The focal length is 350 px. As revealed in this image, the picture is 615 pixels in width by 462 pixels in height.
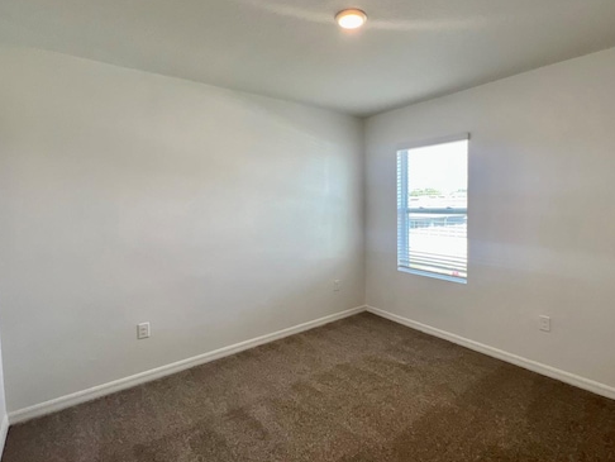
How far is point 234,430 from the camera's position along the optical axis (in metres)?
2.11

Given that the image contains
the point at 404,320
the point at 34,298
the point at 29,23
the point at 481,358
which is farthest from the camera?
the point at 404,320

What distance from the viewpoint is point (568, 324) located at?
7.78 feet

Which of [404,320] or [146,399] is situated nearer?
[146,399]

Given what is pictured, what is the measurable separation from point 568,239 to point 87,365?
11.4 ft

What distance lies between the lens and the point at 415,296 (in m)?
3.49

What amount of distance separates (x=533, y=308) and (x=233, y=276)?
8.10ft

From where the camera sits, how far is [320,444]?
195cm

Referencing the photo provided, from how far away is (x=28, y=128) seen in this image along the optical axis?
7.39 ft

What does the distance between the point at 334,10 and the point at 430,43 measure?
0.70 metres

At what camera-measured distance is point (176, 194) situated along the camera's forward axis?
279 cm

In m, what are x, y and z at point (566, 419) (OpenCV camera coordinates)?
(1.56, 1.13, 2.00)

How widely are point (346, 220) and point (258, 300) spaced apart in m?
1.31

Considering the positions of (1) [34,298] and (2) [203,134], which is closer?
(1) [34,298]

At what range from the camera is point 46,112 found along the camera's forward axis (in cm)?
229

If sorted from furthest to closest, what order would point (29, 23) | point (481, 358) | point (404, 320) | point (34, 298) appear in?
point (404, 320) → point (481, 358) → point (34, 298) → point (29, 23)

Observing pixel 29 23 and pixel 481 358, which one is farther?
pixel 481 358

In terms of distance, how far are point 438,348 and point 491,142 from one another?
1.85m

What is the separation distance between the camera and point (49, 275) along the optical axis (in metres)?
2.38

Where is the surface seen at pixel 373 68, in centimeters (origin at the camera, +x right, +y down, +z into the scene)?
(49, -118, 243)

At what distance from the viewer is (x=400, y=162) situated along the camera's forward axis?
356 centimetres

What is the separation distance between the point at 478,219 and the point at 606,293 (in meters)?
1.02

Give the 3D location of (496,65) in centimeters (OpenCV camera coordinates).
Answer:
(137, -120, 234)
